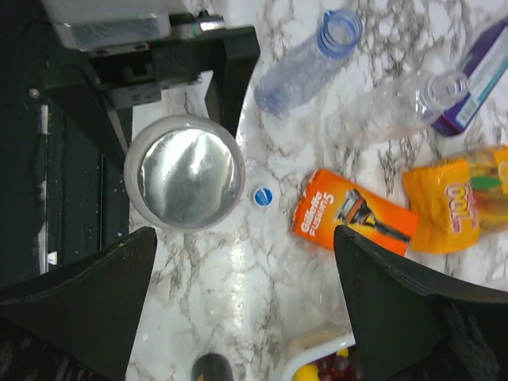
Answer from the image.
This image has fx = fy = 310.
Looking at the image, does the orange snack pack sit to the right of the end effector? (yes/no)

yes

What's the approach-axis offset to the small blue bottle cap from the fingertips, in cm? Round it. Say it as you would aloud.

nineteen centimetres

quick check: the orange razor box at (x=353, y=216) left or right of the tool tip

right

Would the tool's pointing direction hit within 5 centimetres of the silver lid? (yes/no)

yes

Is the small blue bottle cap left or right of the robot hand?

right

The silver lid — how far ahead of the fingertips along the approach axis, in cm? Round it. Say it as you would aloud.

three centimetres

